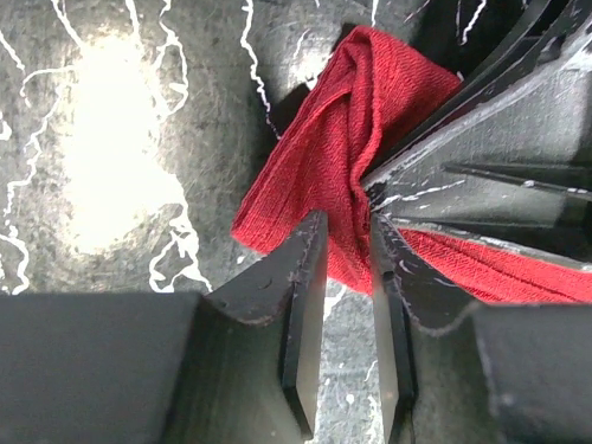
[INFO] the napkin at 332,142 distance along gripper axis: 2 cm
